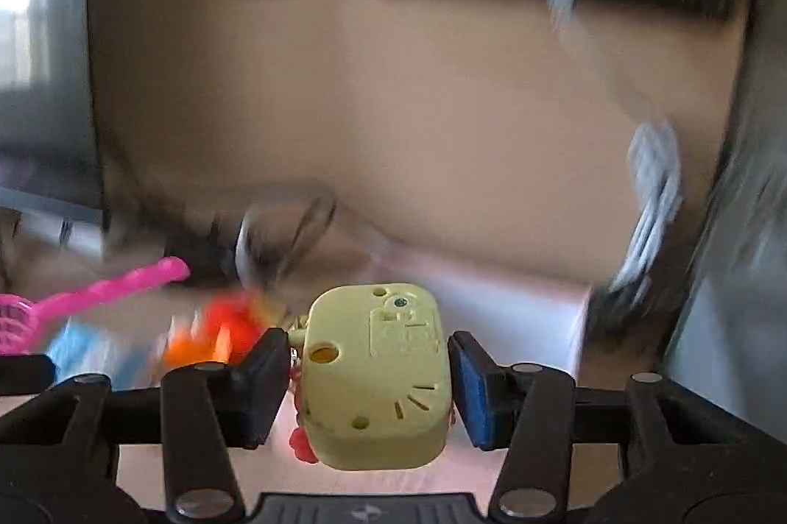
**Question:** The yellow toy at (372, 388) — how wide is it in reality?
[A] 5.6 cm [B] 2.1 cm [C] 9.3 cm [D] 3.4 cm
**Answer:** [D] 3.4 cm

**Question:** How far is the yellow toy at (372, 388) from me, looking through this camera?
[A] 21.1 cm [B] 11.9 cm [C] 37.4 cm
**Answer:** [B] 11.9 cm

